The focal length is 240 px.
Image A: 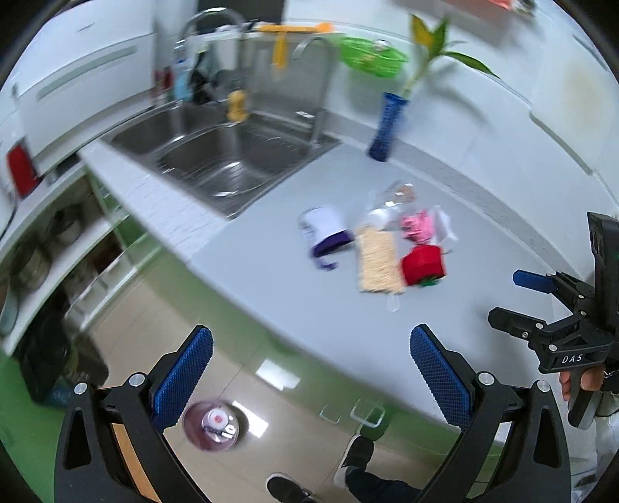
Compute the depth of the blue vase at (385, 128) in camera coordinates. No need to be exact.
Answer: The blue vase at (385, 128) sits 19 in from the camera.
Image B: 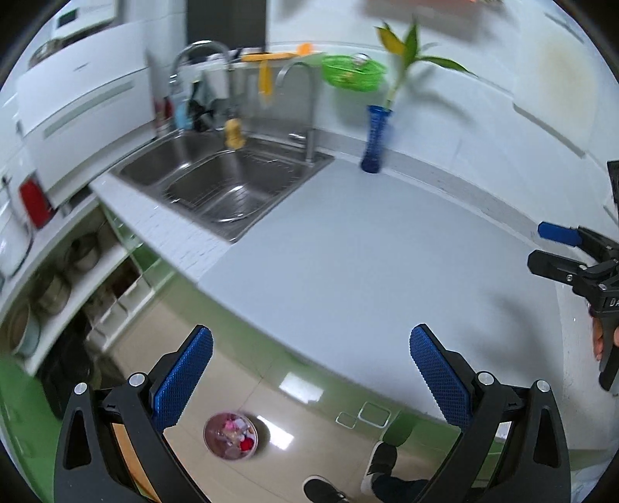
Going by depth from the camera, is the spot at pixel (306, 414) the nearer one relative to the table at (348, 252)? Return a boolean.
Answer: False
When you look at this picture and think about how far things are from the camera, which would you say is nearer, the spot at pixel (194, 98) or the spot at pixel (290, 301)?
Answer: Comparing the spot at pixel (194, 98) and the spot at pixel (290, 301), the smaller distance from the camera belongs to the spot at pixel (290, 301).
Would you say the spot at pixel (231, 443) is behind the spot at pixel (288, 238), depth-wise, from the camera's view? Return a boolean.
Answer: True
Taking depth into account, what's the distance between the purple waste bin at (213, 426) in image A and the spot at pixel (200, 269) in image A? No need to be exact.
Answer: Going straight from the purple waste bin at (213, 426) in image A to the spot at pixel (200, 269) in image A covers 33 in.
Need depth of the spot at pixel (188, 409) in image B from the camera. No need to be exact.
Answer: Judging by eye, the spot at pixel (188, 409) in image B is 33 in from the camera.
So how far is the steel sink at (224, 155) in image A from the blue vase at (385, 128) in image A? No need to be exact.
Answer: The actual distance between the steel sink at (224, 155) in image A and the blue vase at (385, 128) in image A is close to 18 in.
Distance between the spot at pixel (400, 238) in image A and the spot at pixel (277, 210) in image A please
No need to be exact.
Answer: The spot at pixel (400, 238) in image A and the spot at pixel (277, 210) in image A are 8 in apart.
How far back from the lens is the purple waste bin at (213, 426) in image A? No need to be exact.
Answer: From where the picture was taken, the purple waste bin at (213, 426) in image A is about 29 in away.
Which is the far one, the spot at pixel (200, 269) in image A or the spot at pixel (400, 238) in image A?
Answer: For the spot at pixel (200, 269) in image A versus the spot at pixel (400, 238) in image A, the deeper object is the spot at pixel (400, 238) in image A.
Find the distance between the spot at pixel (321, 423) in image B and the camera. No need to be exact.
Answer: The spot at pixel (321, 423) in image B is at a depth of 34 in.
